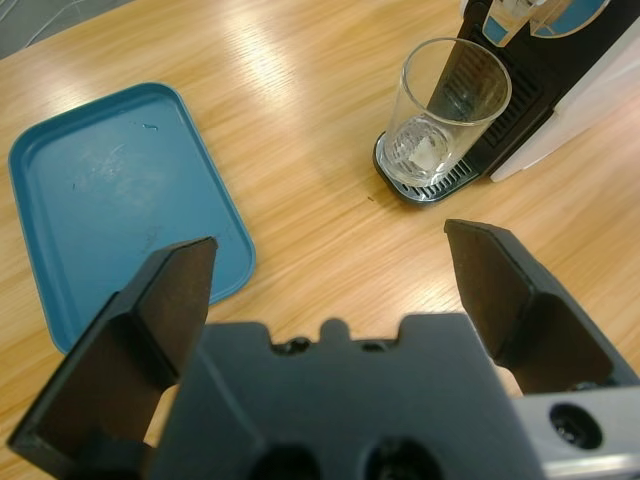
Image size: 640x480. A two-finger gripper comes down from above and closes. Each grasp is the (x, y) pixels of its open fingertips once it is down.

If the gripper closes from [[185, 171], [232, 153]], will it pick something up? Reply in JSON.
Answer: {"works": true}

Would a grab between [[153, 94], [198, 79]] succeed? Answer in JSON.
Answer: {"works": false, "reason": "finger_hits_object"}

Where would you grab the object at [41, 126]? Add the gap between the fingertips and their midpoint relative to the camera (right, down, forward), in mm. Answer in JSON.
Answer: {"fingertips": [[199, 177], [227, 165]], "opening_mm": 29, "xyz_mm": [-108, -84, 284]}

